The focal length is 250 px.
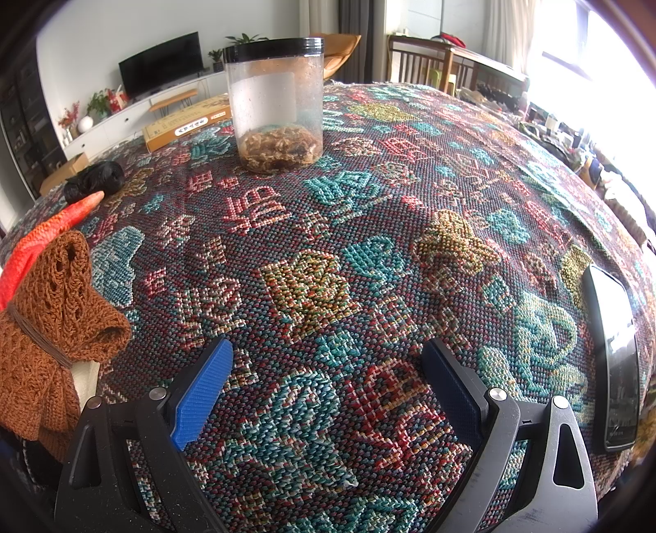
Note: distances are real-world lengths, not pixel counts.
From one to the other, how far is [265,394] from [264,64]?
208 millimetres

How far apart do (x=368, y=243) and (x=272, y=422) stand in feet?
0.368

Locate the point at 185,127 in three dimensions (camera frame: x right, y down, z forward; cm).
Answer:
(-20.6, -21.4, 29.0)

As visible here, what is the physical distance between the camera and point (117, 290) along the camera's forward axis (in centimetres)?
13.5

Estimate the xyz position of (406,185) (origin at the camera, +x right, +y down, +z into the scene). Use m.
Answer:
(0.068, -0.071, 0.193)

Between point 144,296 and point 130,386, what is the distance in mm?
59

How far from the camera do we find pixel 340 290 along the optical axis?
0.439 ft

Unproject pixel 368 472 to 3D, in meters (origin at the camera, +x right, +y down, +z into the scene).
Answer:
(0.018, 0.083, 0.079)

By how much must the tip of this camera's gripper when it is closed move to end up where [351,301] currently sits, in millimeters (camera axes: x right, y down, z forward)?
(13, -21, 0)

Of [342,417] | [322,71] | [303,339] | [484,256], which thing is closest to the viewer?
[342,417]

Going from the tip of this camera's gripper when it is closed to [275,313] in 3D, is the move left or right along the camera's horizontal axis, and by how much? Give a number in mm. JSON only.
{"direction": "left", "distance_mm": 26}

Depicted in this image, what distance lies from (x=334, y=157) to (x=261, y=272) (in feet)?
0.463

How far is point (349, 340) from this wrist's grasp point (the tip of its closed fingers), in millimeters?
17

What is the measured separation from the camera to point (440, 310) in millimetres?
123

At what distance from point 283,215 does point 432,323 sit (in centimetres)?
11.7

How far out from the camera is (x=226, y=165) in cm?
22.2

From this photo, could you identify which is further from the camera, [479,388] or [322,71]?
[322,71]

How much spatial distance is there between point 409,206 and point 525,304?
10.4cm

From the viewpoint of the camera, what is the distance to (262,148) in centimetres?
19.7

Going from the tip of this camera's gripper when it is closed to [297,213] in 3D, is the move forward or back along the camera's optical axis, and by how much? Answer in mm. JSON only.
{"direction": "forward", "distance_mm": 41}

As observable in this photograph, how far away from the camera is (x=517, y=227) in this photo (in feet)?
0.549

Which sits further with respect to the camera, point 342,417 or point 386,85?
point 386,85

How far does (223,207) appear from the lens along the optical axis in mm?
180

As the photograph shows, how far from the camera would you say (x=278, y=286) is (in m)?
0.135

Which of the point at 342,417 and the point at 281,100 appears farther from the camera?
the point at 281,100

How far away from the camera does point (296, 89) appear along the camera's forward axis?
0.158 meters

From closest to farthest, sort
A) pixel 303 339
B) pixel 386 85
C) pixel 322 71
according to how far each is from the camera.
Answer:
pixel 303 339 < pixel 322 71 < pixel 386 85
